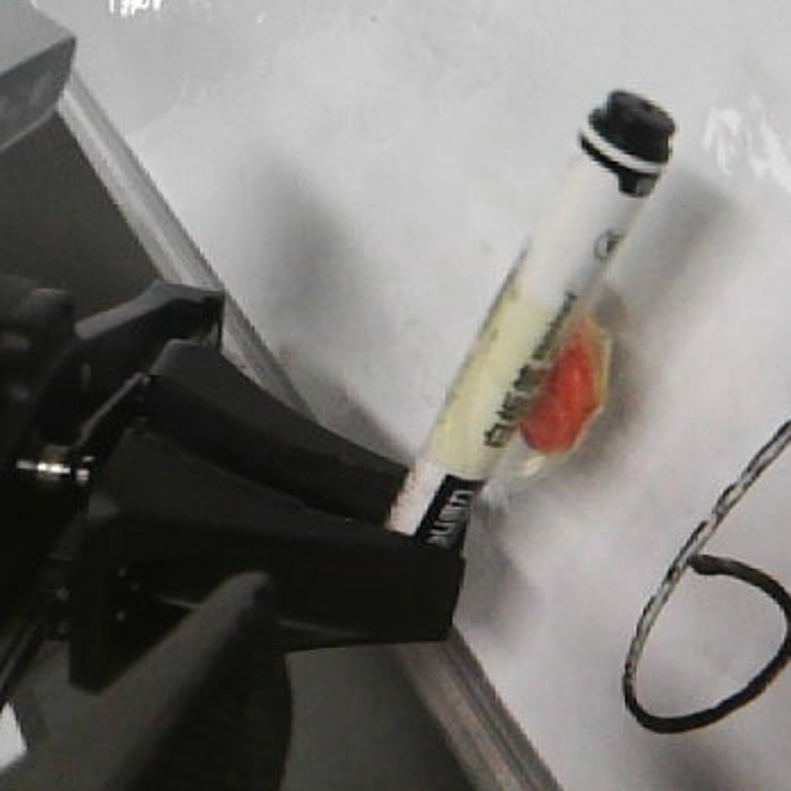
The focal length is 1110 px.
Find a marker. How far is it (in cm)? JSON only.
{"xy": [608, 180], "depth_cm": 19.8}
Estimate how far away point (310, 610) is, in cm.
21.1
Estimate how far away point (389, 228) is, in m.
0.306
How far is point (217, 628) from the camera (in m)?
0.097
